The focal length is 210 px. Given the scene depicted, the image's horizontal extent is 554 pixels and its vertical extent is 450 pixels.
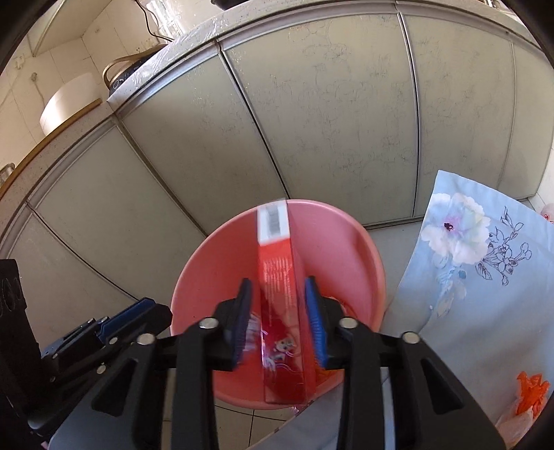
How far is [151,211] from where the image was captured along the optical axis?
1.892ft

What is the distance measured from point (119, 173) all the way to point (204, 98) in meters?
0.318

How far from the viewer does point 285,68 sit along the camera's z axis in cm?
35.7

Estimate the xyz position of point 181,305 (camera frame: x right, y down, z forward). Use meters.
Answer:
(-0.111, 0.088, 0.215)

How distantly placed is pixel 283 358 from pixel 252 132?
1.635 feet

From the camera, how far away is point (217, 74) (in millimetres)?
370

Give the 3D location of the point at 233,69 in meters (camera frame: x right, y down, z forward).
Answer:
(-0.098, -0.346, 0.361)

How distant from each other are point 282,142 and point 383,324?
471 mm

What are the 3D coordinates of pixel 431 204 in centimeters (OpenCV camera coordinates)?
(15.7, -2.5, 17.7)

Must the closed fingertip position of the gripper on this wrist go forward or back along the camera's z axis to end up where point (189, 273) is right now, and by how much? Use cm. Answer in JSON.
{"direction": "forward", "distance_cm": 11.0}

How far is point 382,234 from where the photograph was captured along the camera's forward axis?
2.180ft

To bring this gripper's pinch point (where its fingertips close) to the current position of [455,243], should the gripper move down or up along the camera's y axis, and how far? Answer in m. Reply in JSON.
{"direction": "up", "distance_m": 0.023}

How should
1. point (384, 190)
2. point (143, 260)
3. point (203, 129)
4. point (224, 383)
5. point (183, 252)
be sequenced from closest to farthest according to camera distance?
point (224, 383), point (203, 129), point (143, 260), point (384, 190), point (183, 252)

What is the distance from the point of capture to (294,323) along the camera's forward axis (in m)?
0.104

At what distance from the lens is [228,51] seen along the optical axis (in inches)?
12.91

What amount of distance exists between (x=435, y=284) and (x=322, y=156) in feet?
1.467

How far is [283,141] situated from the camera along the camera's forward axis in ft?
1.632

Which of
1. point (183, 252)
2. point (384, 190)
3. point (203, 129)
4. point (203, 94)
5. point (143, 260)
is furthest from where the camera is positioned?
point (183, 252)

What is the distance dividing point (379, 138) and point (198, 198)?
0.575 m

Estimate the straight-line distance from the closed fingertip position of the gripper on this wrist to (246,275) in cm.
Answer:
19.1

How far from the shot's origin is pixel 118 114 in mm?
426

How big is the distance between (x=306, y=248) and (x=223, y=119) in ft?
1.246

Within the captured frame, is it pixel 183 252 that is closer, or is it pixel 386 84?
pixel 386 84

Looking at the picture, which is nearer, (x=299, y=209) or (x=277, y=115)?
(x=299, y=209)

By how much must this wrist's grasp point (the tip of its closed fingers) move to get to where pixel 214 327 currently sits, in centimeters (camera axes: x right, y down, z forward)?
(-2.6, 0.2, -5.4)

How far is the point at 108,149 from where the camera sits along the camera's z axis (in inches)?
16.60

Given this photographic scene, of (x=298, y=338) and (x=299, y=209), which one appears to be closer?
(x=298, y=338)
